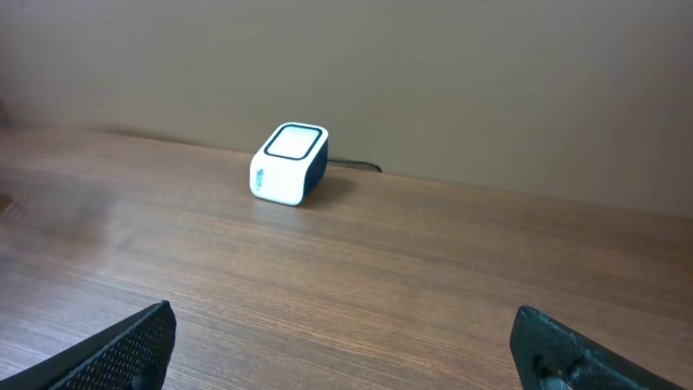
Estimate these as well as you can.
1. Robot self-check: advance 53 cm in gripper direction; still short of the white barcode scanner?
No.
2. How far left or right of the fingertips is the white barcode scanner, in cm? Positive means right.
-8.0
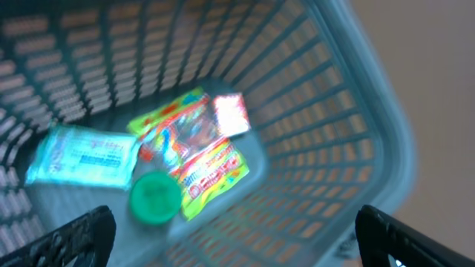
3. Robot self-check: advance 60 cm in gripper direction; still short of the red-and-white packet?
No.
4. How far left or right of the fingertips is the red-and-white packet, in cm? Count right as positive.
-2.0
